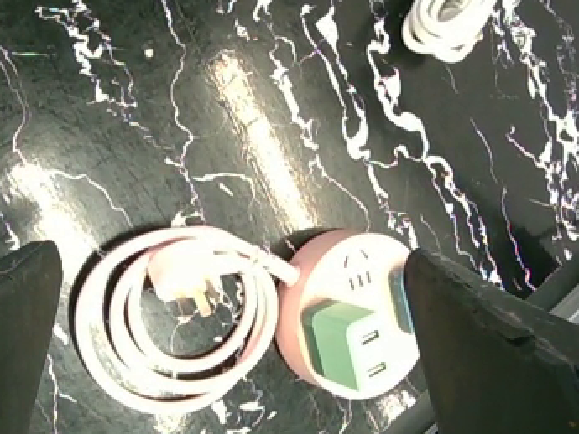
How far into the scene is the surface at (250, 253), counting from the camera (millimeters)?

It's about 372 millimeters away.

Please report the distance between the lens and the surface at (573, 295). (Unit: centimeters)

I'd estimate 55.1 centimeters.

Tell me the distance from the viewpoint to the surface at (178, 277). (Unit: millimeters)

That's 341 millimeters.

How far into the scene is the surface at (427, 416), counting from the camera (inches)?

18.7 inches or so.

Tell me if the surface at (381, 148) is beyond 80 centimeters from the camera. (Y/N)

N

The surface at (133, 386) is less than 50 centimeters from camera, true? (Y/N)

Y

